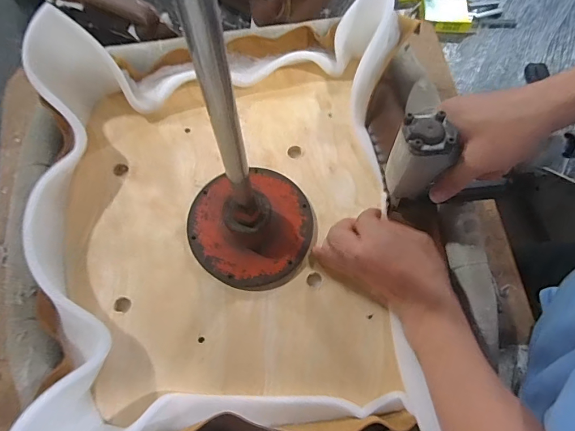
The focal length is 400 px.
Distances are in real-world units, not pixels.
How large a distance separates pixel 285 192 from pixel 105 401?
30.4 centimetres

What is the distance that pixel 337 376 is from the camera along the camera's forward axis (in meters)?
0.432

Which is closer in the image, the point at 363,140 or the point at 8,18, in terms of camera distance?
the point at 363,140

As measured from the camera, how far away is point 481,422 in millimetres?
313

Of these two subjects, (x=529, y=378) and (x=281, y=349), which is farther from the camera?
(x=281, y=349)

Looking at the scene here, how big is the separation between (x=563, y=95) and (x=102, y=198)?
19.18 inches

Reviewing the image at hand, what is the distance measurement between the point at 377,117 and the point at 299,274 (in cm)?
23.6

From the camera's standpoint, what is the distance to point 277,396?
1.371 ft

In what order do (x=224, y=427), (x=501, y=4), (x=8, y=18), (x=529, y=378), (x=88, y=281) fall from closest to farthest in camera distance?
(x=529, y=378)
(x=224, y=427)
(x=88, y=281)
(x=501, y=4)
(x=8, y=18)

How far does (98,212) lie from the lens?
1.623ft

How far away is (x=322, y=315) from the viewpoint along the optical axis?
0.457 m

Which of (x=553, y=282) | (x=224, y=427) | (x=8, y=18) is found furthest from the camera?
(x=8, y=18)

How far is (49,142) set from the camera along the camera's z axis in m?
0.499

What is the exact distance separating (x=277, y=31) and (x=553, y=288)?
19.59 inches

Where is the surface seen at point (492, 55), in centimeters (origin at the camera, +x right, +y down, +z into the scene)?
(51.3, -39.4, 100.9)

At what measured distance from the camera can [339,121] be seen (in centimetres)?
54.1

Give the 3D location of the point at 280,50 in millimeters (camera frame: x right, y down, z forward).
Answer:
(-8, -222, 565)

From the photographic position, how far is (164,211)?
0.493m

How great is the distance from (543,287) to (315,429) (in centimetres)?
35.1

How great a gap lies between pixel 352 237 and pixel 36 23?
40.6 centimetres

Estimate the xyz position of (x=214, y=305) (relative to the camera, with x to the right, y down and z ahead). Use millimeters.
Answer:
(-82, 104, 457)

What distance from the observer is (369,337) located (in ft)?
1.465
